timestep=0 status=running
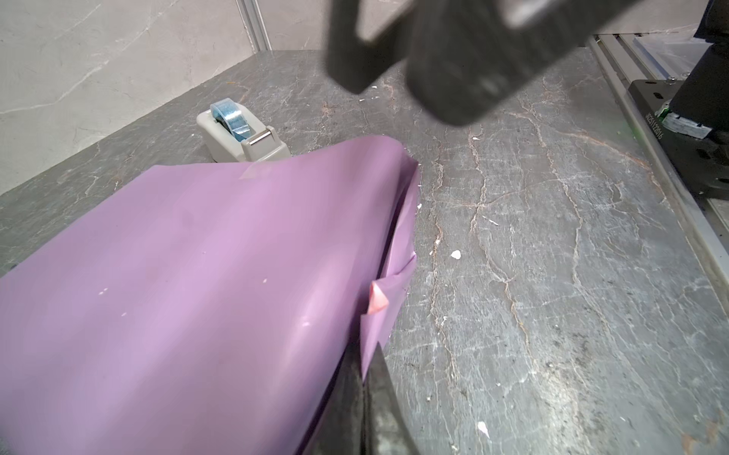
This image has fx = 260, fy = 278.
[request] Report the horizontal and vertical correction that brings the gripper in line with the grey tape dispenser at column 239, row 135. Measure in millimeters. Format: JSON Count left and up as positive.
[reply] {"left_mm": 133, "up_mm": 35}
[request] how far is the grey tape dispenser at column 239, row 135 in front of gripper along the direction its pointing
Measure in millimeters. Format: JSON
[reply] {"estimate_mm": 230}
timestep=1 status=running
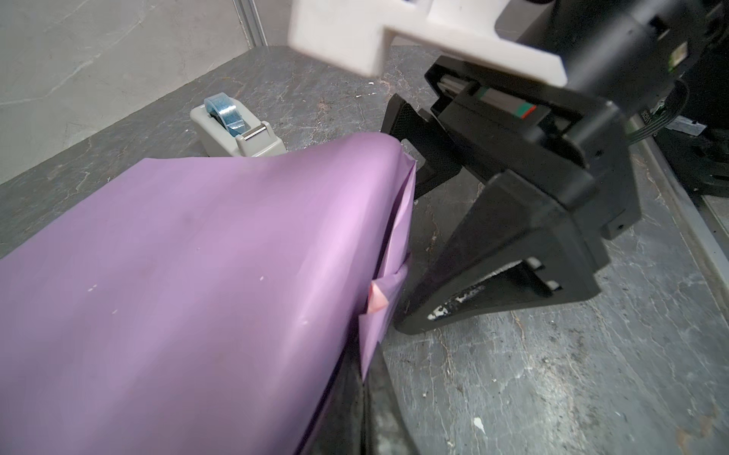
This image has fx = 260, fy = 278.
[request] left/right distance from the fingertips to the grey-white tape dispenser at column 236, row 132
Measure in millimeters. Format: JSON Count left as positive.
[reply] {"left_mm": 136}
